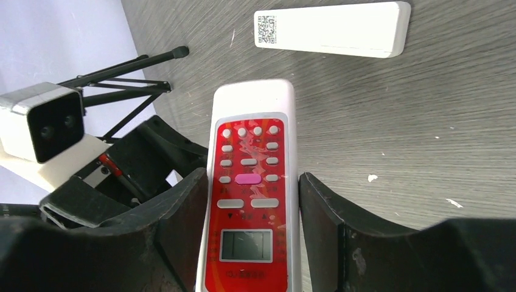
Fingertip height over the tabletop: 13.1cm.
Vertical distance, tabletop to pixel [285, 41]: 2.2cm.
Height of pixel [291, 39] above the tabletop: 2.2cm.
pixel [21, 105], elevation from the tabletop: 22.2cm.
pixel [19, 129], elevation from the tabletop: 22.8cm.
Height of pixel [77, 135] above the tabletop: 20.0cm.
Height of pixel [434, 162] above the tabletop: 0.0cm.
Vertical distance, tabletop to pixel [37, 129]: 22.0cm.
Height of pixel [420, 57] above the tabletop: 0.0cm.
